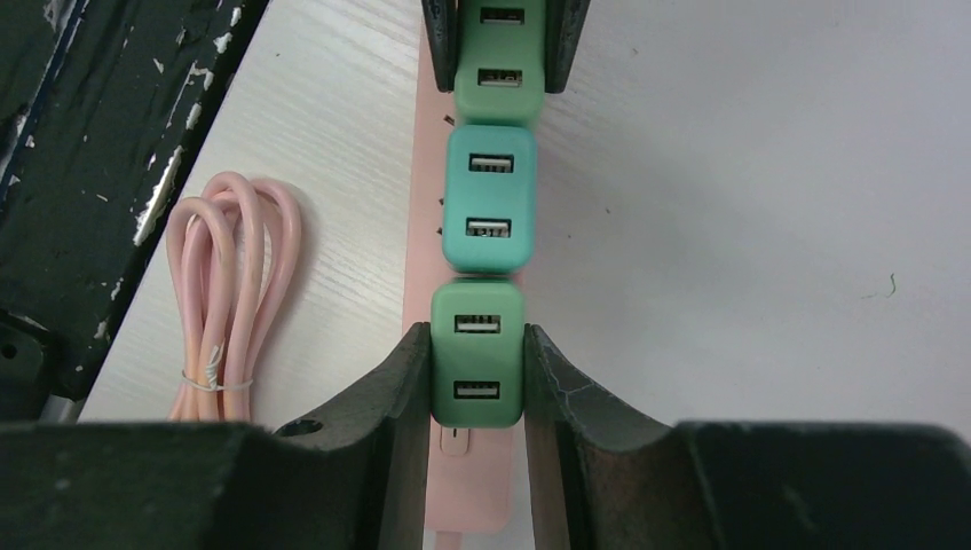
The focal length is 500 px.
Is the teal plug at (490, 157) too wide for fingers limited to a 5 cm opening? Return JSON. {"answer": false}
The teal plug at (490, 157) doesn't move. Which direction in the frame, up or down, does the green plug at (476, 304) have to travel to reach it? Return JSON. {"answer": "up"}
